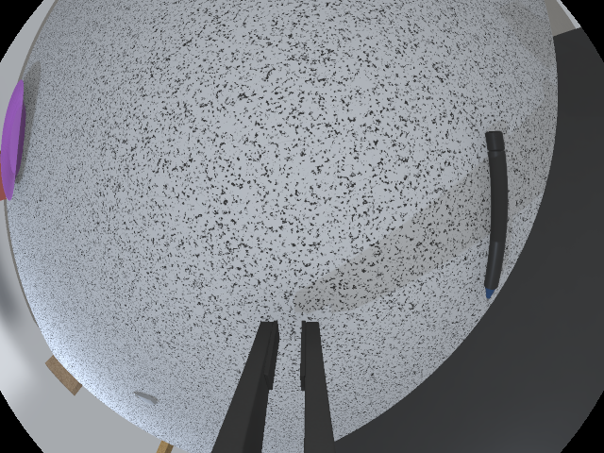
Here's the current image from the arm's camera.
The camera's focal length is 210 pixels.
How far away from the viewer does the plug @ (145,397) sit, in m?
Approximately 0.163 meters.
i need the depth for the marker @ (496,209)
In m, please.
Approximately 0.087 meters.
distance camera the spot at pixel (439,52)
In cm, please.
Approximately 7.2 centimeters.
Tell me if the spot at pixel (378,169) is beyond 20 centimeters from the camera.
No.
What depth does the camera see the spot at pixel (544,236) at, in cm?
Approximately 20.5 centimeters.
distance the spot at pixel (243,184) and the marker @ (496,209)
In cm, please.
Approximately 14.1 centimeters.
